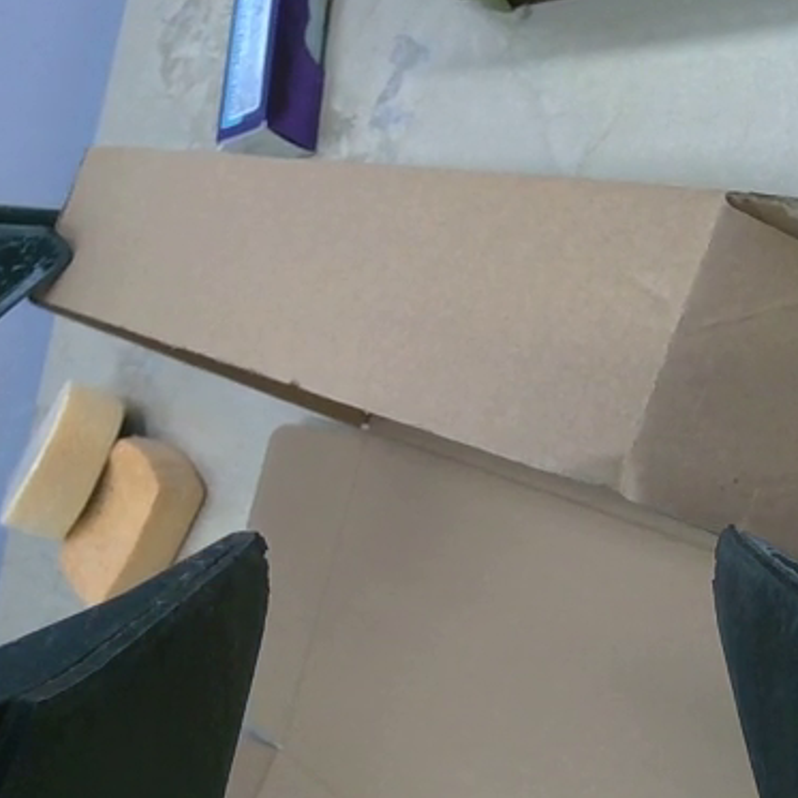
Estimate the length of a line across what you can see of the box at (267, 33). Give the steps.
Real span ≈ 5.5 cm
Edge pixels: (232, 29), (323, 40)
Span in pixels = √((323 - 232)² + (40 - 29)²) = 92 px
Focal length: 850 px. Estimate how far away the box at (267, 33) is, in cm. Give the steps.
Distance from the camera = focal length × real span / span in pixels = 850 × 5.5 / 92 = 50.8 cm
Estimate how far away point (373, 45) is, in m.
0.492
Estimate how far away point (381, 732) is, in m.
0.413
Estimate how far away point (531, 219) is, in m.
0.177
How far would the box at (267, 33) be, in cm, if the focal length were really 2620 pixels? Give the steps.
Distance from the camera = focal length × real span / span in pixels = 2620 × 5.5 / 92 = 156.6 cm
